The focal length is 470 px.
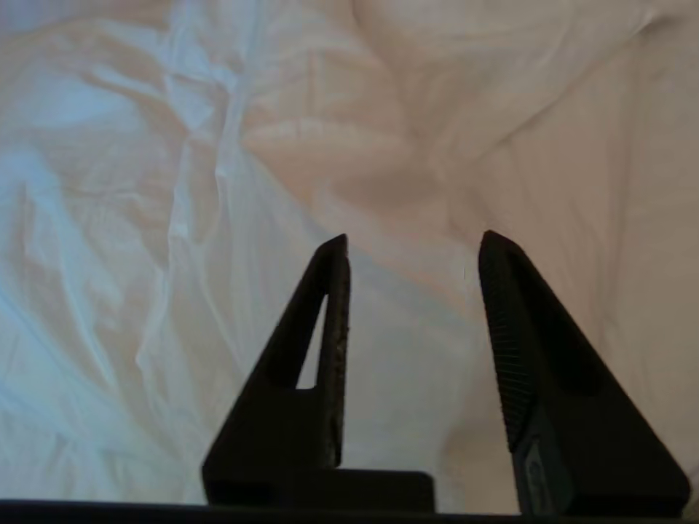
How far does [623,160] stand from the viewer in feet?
1.46

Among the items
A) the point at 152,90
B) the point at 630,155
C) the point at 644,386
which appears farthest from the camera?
the point at 152,90

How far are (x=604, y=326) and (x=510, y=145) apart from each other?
0.575 ft

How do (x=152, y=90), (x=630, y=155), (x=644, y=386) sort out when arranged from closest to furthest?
(x=644, y=386) → (x=630, y=155) → (x=152, y=90)

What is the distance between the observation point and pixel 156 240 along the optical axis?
0.43m

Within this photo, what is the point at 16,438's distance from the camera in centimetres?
46.4

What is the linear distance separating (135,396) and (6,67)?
588 millimetres

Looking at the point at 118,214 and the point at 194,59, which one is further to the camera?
the point at 194,59

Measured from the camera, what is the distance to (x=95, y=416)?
1.385 ft

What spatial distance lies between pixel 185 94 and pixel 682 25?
606 mm

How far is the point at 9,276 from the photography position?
47.1 cm

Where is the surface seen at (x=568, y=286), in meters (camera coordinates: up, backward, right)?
(-0.018, -0.337, 0.159)

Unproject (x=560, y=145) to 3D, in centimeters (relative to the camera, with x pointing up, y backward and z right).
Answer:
(10.2, -40.7, 18.5)

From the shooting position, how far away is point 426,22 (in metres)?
0.43

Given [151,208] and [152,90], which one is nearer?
[151,208]

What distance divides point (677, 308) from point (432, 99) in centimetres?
27.1

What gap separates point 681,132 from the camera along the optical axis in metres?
0.46

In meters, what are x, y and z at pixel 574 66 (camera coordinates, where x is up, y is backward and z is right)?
(0.185, -0.438, 0.213)

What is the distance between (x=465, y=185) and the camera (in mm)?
414

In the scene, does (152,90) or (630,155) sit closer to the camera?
(630,155)

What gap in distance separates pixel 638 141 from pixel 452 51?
21.4 centimetres

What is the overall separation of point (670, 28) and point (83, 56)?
2.506 feet

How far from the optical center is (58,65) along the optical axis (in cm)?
67.8
